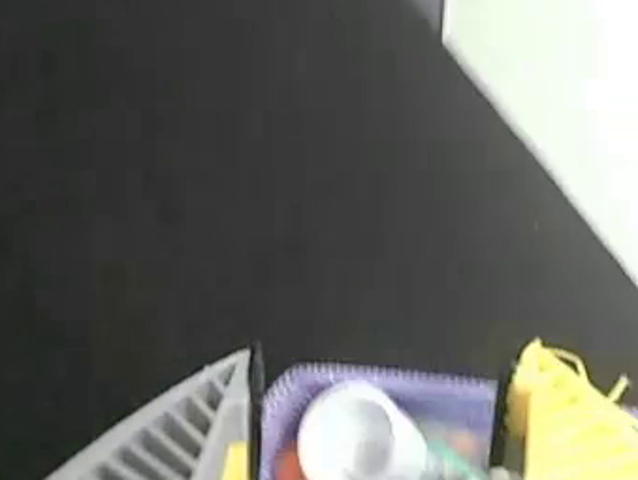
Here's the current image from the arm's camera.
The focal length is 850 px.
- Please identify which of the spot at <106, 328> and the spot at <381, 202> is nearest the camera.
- The spot at <106, 328> sits closer.
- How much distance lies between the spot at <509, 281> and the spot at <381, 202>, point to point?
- Close to 0.107 metres.
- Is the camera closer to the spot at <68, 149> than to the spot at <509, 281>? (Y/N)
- Y
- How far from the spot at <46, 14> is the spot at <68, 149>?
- Estimated: 0.042 metres.
